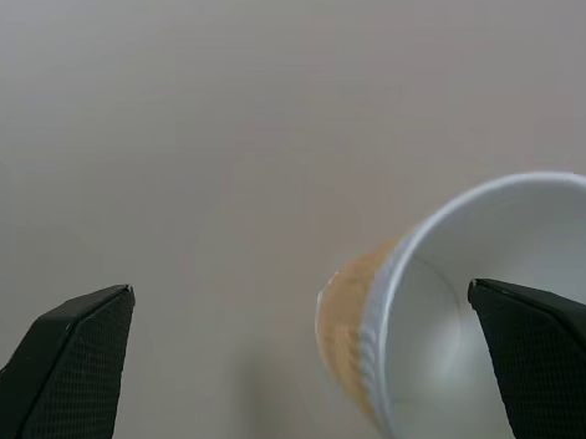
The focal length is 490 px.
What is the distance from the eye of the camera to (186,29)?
0.181 m

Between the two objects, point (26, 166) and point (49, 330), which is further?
point (26, 166)

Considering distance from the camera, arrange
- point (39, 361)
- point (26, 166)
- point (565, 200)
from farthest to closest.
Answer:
point (26, 166), point (565, 200), point (39, 361)

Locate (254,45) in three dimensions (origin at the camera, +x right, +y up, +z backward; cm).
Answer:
(-1.5, 6.6, -18.6)

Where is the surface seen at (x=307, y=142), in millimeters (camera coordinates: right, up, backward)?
(5, 29, -186)

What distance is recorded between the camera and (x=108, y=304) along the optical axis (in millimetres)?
86

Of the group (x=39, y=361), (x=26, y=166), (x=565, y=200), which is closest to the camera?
(x=39, y=361)

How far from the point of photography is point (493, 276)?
4.92 inches

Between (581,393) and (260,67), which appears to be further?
(260,67)

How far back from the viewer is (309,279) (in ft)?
0.574

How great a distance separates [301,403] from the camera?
0.541ft

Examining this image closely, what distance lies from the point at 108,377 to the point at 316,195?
114mm

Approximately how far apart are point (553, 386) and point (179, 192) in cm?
12.9

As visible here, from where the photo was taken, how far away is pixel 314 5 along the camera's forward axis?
19.3 centimetres

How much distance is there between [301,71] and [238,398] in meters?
0.121

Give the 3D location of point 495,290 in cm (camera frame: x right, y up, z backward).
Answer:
(3.9, -1.4, -9.9)

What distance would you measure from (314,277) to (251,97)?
71 millimetres

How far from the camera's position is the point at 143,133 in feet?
0.570

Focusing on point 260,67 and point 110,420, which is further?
point 260,67

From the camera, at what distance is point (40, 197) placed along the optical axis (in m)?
0.163

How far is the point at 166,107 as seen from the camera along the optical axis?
17.7cm

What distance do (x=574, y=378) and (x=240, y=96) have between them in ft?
0.466

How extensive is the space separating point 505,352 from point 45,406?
0.260ft
